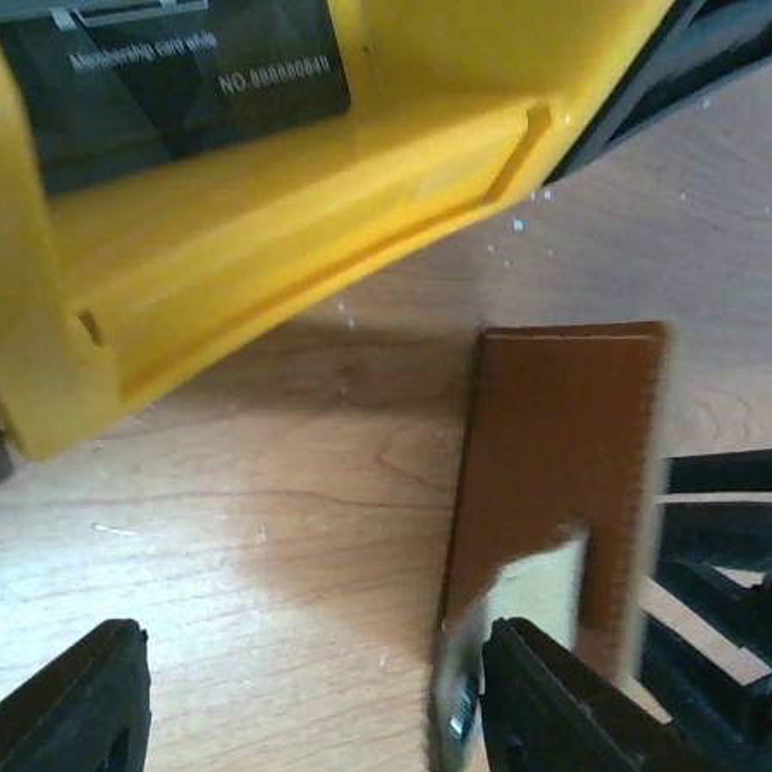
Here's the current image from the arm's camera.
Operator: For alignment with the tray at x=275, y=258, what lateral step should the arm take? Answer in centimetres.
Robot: Left: 0.6 cm
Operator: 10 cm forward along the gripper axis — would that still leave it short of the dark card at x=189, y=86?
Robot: No
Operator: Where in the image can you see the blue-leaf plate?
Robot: This photo doesn't show any blue-leaf plate.
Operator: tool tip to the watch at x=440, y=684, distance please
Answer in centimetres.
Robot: There isn't a watch in this view.
